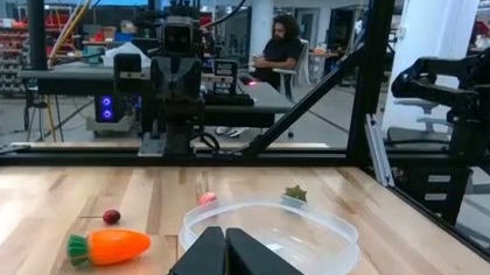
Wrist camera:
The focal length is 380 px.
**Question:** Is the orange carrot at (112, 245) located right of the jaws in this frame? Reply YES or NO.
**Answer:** NO

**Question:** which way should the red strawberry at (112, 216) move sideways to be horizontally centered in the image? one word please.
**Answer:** Right

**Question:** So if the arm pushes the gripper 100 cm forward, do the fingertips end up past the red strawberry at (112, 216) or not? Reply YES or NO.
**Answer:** YES

